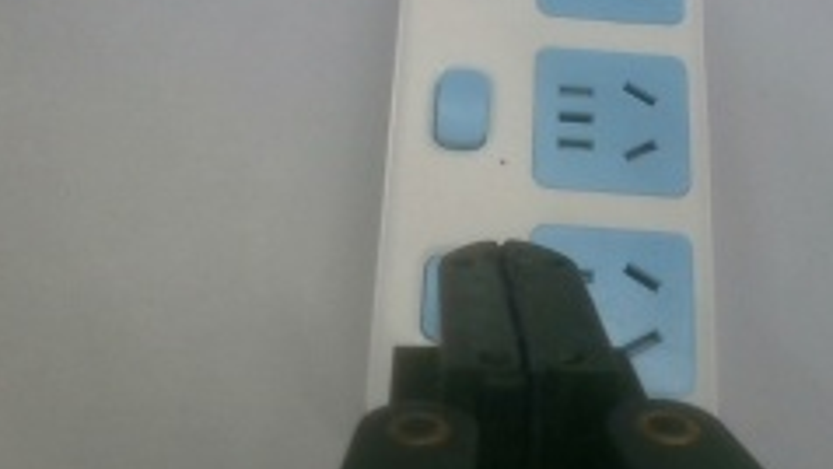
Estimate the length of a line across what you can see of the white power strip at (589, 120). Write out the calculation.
Actual span ≈ 6.9 cm
Endpoints: (393, 120), (705, 120)
Span in the image = 705 - 393 = 312 px
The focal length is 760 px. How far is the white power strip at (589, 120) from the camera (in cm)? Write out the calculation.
Distance = focal length × actual span / span in the image = 760 × 6.9 / 312 = 16.8 cm
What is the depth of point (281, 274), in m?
0.187
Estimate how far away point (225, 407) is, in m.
0.178
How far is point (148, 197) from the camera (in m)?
0.191
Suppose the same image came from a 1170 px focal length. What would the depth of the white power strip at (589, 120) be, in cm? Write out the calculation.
Distance = focal length × actual span / span in the image = 1170 × 6.9 / 312 = 25.9 cm
